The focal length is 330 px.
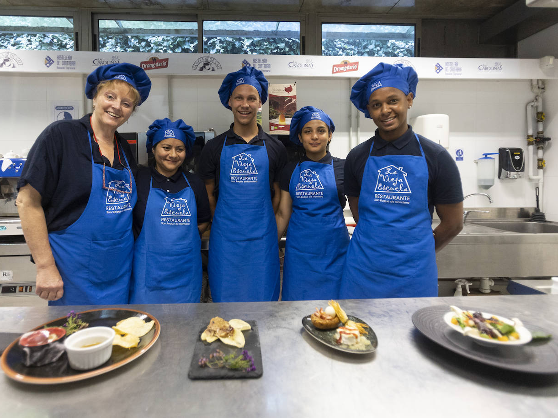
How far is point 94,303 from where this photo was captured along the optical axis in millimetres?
1477

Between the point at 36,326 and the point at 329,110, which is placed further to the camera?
the point at 329,110

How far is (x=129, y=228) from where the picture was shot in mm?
1636

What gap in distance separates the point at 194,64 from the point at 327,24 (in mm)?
1828

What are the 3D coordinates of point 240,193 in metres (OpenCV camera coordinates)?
(-0.24, -0.10, 2.08)

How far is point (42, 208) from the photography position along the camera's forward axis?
1434 mm

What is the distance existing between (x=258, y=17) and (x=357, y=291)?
11.0 ft

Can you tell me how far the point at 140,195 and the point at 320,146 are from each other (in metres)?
1.11

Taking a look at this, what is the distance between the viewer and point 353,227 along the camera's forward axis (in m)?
2.77

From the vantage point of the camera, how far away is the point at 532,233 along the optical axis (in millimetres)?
3003

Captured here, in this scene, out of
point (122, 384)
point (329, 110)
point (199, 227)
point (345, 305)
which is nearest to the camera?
point (122, 384)

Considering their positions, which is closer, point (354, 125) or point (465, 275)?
point (465, 275)

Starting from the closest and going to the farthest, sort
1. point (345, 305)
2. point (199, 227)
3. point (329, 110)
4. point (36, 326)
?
point (36, 326) < point (345, 305) < point (199, 227) < point (329, 110)

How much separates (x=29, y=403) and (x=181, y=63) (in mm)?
2811

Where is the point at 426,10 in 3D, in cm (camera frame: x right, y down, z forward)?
(165, -223, 372)

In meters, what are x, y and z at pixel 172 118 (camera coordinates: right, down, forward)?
(-1.09, -0.93, 3.35)

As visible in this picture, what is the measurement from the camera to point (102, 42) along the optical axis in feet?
11.7

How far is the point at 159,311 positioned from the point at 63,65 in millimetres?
2692

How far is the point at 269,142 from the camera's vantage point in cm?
220

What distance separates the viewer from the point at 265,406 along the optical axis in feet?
2.11

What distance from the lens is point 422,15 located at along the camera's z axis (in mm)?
3803

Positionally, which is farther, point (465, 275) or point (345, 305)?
point (465, 275)

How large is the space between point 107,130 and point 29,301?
1.72m
